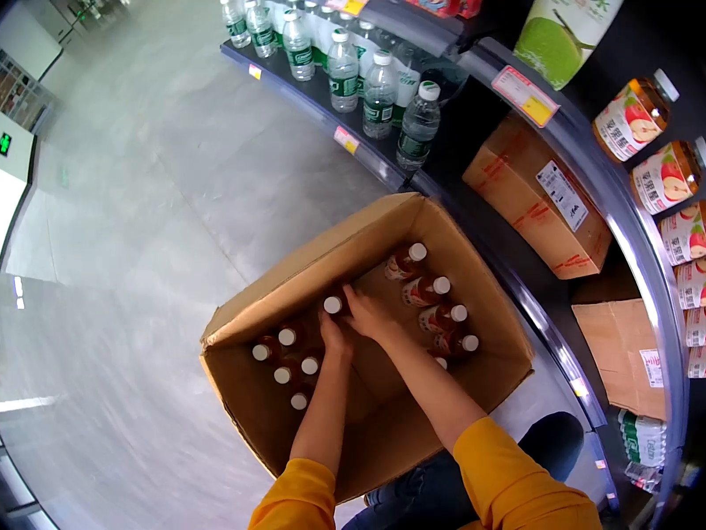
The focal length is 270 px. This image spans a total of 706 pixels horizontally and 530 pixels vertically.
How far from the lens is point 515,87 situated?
207 millimetres

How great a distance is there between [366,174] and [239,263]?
396mm

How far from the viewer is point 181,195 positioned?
0.690 m

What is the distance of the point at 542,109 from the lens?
0.202 metres

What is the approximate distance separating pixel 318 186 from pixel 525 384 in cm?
75.0

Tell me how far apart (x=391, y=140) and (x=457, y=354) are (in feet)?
1.591

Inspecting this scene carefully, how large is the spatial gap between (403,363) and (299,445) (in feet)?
0.605

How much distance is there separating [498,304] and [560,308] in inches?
14.99

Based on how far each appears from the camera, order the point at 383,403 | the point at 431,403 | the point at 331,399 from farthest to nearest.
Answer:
the point at 383,403 > the point at 331,399 > the point at 431,403

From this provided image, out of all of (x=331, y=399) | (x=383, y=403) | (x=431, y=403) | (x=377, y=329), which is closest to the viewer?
(x=431, y=403)

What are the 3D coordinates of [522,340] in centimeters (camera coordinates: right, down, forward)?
(25.4, 11.0, 33.6)

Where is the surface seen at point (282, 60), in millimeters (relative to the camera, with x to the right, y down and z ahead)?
(-203, -627, 640)

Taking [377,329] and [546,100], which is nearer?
[546,100]

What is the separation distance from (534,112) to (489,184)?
0.288 metres

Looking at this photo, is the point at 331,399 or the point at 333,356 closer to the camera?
the point at 331,399

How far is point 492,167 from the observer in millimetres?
436

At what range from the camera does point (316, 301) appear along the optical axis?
51.9 cm

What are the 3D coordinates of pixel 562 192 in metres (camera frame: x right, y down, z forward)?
(0.406, -0.139, 0.397)

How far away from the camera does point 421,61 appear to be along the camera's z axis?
0.388 metres

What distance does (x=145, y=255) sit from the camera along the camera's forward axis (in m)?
0.651

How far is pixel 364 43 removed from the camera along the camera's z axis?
1.404ft

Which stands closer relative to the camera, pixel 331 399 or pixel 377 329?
pixel 331 399

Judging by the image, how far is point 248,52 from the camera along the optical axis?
0.671 metres
